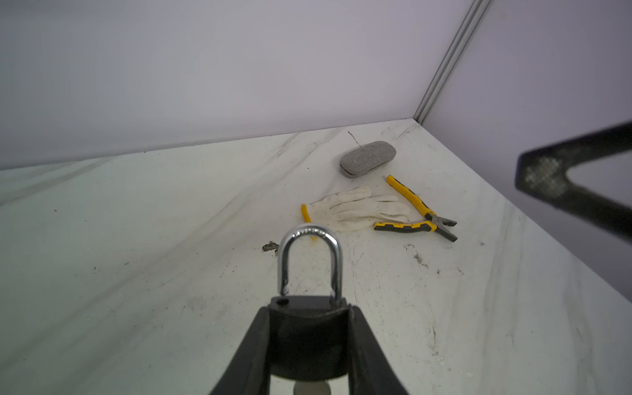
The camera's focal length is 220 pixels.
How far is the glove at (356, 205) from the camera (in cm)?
44.0
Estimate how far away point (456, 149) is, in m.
0.692
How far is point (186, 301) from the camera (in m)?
0.285
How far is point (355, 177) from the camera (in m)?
0.487
